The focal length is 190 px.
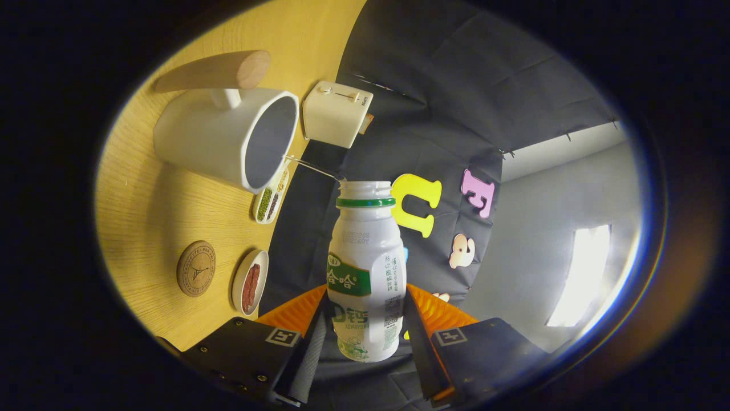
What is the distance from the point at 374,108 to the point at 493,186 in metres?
1.19

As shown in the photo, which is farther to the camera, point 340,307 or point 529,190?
point 529,190

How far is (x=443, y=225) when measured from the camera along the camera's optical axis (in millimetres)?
1088

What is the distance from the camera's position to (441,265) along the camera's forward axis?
105.3 cm

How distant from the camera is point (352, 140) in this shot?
0.57 meters

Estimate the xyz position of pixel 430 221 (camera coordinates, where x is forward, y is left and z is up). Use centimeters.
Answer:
(105.2, -35.4, -6.0)

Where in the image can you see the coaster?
(196,268)

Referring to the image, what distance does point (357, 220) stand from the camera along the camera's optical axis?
0.347 feet

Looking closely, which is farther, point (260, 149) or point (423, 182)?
point (423, 182)

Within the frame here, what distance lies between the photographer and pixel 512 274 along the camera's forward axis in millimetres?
1601

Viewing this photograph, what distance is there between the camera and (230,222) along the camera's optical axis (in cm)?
27.4

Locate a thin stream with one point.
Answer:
[311,166]

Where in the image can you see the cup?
(228, 137)

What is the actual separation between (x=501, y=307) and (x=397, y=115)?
241.5 centimetres

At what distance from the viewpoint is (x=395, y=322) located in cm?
11.4

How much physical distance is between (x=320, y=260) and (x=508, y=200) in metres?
2.56

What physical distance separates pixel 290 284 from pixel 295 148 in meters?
0.66

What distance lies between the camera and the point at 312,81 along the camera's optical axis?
1.201 feet

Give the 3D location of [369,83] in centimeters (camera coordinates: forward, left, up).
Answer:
(97.3, 0.2, 100.6)

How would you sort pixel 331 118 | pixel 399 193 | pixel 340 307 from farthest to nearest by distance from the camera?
pixel 399 193 → pixel 331 118 → pixel 340 307

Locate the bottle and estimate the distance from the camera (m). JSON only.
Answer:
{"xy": [365, 268], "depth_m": 0.100}

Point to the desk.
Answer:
(148, 228)
